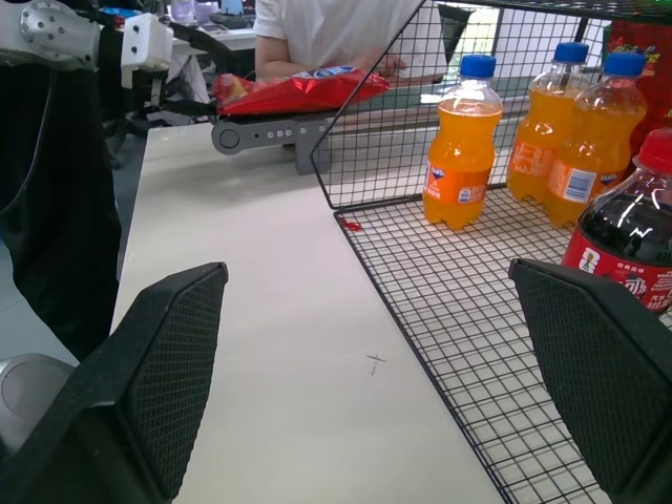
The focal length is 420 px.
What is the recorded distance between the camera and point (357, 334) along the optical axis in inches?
12.06

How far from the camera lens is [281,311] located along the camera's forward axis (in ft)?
1.071

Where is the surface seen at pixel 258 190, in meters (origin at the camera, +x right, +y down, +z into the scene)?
(-0.088, -0.072, 0.495)

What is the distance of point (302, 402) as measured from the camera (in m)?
0.259

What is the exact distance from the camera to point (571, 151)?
1.249 feet

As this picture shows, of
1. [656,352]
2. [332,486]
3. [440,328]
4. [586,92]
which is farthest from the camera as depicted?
[586,92]

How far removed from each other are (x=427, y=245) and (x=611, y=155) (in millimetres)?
177

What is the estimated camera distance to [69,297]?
82.8cm

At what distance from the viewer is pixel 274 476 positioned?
22.2 cm

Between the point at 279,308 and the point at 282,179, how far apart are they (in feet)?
0.765

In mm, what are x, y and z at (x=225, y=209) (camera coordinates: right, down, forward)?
(-119, -46, 460)

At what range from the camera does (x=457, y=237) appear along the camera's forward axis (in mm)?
409

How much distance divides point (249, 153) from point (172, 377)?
548 millimetres

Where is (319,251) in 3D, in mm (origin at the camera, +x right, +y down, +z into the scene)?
(-12, 1, 392)

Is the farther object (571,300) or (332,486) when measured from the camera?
(332,486)

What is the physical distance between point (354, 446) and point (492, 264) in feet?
0.705

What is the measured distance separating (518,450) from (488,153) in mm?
248

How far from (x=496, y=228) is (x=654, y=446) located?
38.0 cm

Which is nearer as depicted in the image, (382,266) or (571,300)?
(571,300)

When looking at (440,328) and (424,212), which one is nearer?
(440,328)

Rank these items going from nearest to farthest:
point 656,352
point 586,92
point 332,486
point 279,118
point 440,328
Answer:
point 656,352 < point 332,486 < point 440,328 < point 586,92 < point 279,118

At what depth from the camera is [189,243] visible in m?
0.407

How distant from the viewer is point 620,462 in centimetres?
6.5
